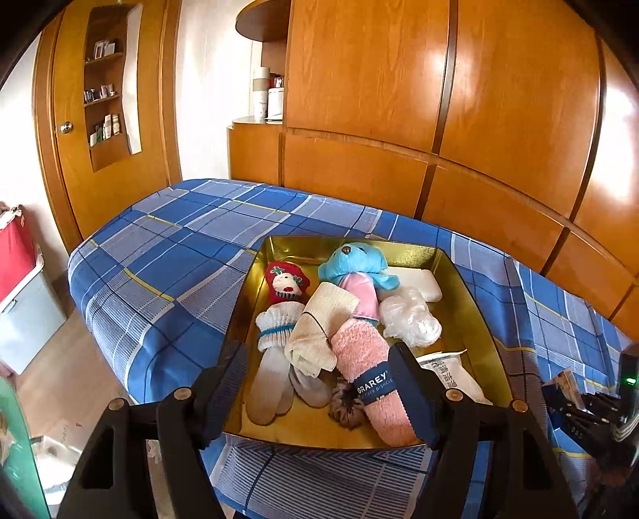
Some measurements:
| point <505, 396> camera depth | 16.6 cm |
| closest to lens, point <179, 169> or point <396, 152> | point <396, 152> |
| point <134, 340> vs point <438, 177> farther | point <438, 177> |
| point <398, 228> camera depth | 48.4 cm |
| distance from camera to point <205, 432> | 6.1 cm |
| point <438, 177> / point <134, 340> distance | 62.5 cm |
